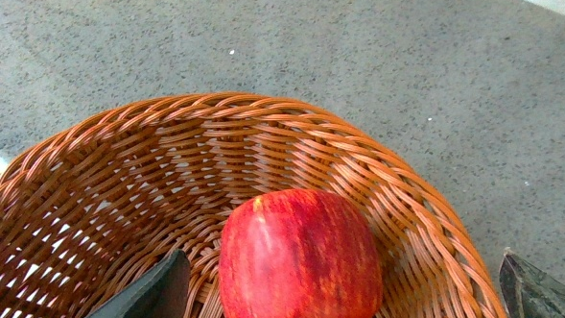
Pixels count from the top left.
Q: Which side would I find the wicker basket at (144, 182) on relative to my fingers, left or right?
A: Left, no doubt.
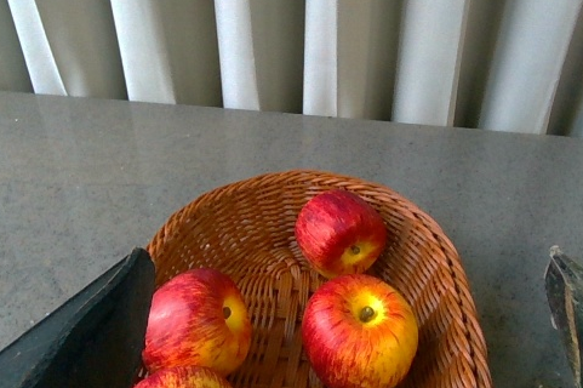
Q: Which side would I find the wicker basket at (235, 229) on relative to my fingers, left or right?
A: Left, no doubt.
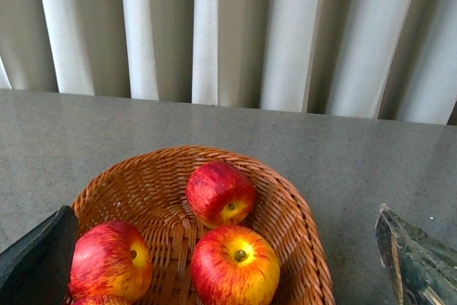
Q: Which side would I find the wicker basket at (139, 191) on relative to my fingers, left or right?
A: Left, no doubt.
